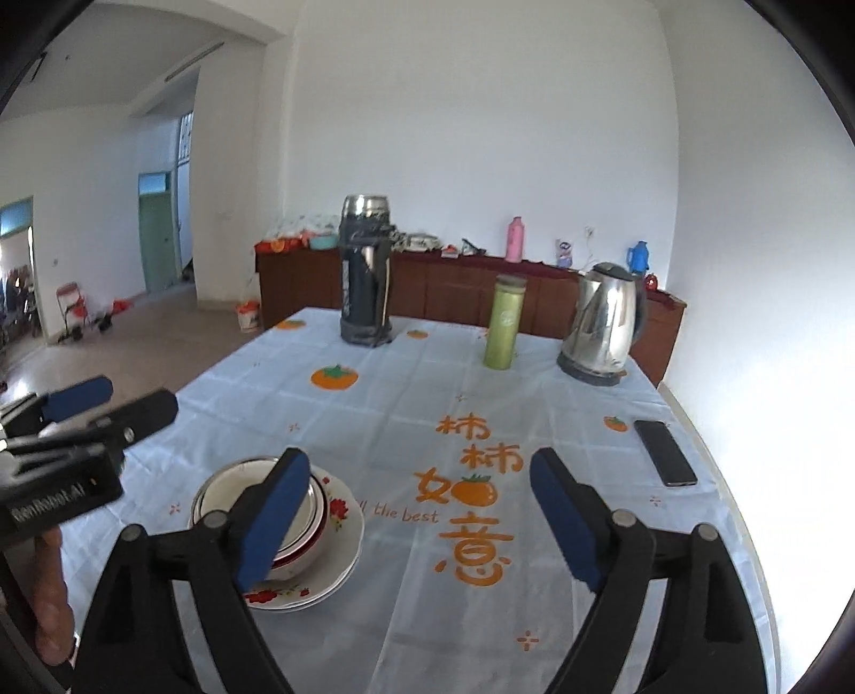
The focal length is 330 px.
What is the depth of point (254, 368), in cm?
60.7
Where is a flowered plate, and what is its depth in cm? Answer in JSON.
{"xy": [331, 569], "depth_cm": 23.0}
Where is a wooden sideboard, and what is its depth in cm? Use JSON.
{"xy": [432, 288], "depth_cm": 236.6}
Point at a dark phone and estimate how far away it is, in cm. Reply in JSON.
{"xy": [675, 471], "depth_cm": 36.9}
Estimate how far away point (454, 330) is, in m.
0.846
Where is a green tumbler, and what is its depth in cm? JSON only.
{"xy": [508, 297], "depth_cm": 60.0}
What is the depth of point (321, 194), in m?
2.639
